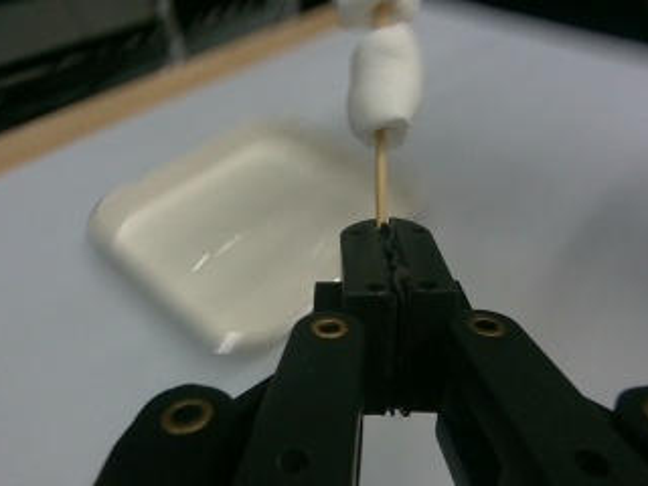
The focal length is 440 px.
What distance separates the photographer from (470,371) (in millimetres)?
64

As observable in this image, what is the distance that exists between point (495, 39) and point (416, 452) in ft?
1.436

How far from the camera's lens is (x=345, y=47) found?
1.490 ft

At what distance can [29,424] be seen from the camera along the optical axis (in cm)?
19.1

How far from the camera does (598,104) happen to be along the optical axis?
0.360m

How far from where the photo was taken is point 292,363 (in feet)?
0.212

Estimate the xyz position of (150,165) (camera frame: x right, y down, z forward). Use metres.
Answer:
(-0.125, -0.056, 0.322)

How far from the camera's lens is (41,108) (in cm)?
162.6

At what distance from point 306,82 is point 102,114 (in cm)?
19.3

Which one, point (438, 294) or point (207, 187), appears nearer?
point (438, 294)

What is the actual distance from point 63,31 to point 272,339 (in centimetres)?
167.8

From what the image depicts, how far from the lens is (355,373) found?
0.204 ft

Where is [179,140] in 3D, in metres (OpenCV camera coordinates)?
(-0.111, -0.079, 0.342)

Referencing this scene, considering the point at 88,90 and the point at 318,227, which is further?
the point at 88,90

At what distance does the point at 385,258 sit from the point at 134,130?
32.4 cm

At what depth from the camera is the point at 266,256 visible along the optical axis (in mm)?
252

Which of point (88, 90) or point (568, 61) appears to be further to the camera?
point (88, 90)
